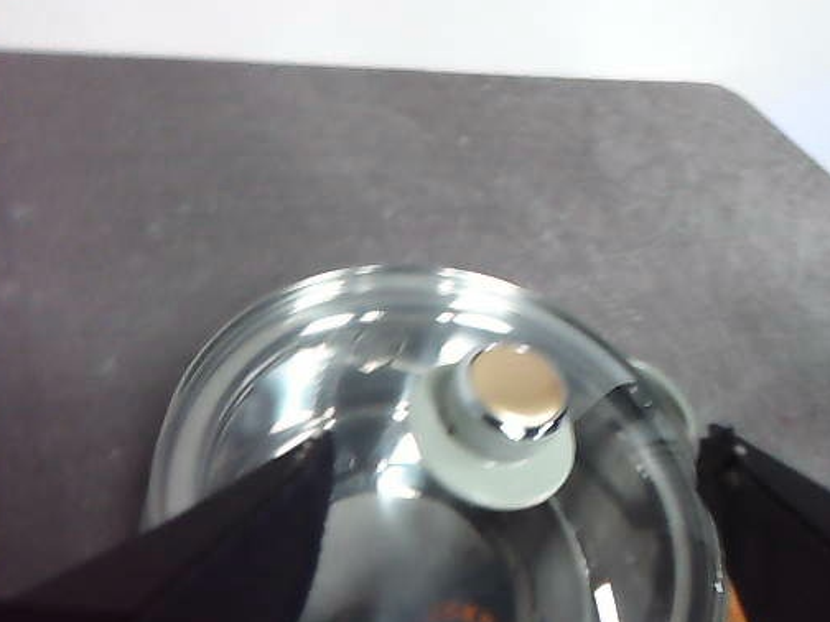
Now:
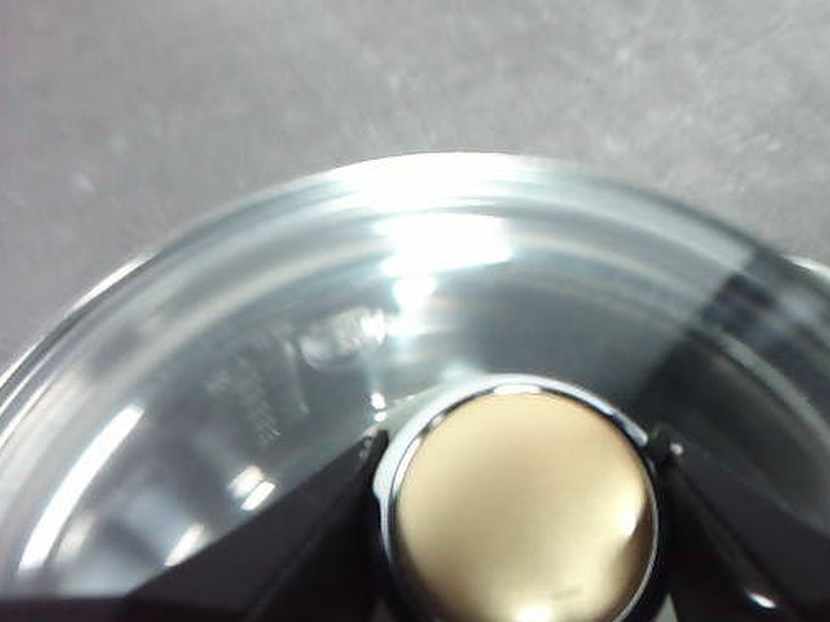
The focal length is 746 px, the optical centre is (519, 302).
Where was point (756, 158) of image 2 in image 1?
[625, 323]
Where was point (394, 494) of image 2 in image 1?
[472, 369]
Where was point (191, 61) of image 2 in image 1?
[244, 165]
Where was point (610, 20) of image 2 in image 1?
[541, 211]
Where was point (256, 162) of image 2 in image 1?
[283, 244]
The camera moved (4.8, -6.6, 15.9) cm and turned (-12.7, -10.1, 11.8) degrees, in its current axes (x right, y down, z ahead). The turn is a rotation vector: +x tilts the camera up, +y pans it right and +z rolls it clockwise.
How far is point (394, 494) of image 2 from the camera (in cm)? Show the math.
Match in image 1: (472, 369)
Lens distortion: small
Corrected for the turn = (472, 369) rotated by (12.7, 10.1, -11.8) degrees = (601, 198)
Shift in y = 198 - 494 = -296 px
Pixels from centre = 198 - 302 = -104 px
Depth = (focal length * move down - pixels from centre * move ahead) / shift = (746 * (-6.6) - (-104) * 15.9) / (-296) = (-4923.6 - (-1653.6)) / (-296) = -3270 / (-296) = 11.0 cm
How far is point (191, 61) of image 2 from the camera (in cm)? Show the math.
Match in image 1: (244, 165)
Lens distortion: small
Corrected for the turn = (244, 165) rotated by (12.7, 10.1, -11.8) degrees = (335, 45)
Shift in x = 335 - 191 = 144 px
Pixels from centre = 335 - 519 = -184 px
Depth = (focal length * move right - pixels from centre * move ahead) / shift = (746 * 4.8 - (-184) * 15.9) / 144 = (3580.8 - (-2925.6)) / 144 = 6506.4 / 144 = 45.2 cm
